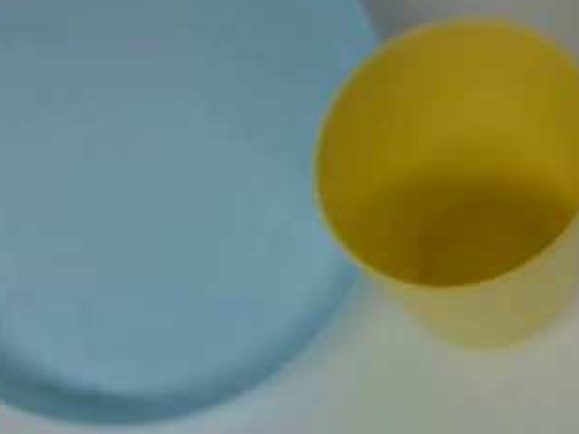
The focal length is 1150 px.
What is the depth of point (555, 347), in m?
0.380
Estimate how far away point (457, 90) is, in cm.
34.7
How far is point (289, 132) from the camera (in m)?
0.418
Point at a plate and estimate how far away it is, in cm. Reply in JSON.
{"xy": [81, 125], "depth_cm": 43.9}
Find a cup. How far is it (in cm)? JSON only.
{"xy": [463, 140], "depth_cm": 37.0}
